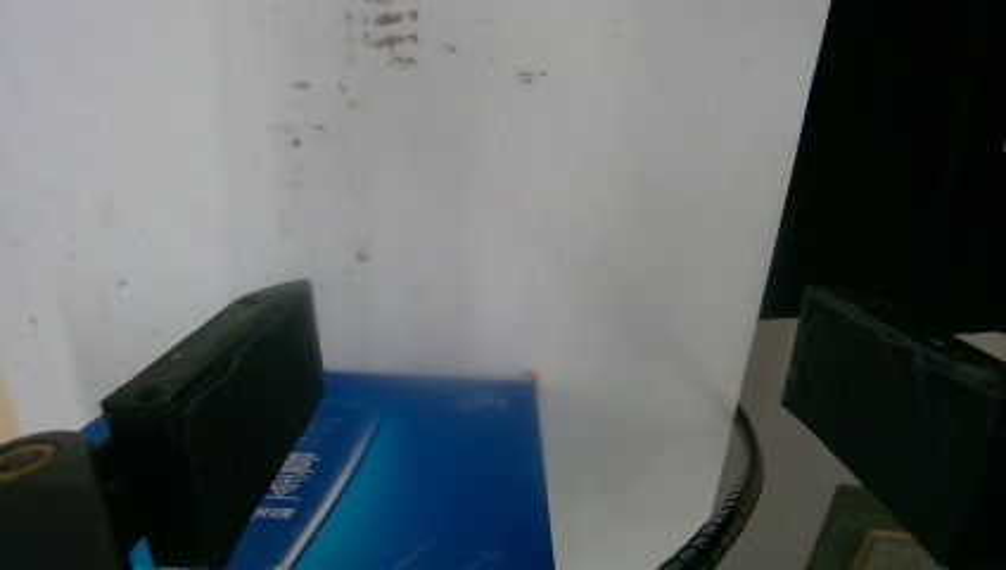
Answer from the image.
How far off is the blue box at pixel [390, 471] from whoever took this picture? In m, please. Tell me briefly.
The camera sees the blue box at pixel [390, 471] at a depth of 0.254 meters.
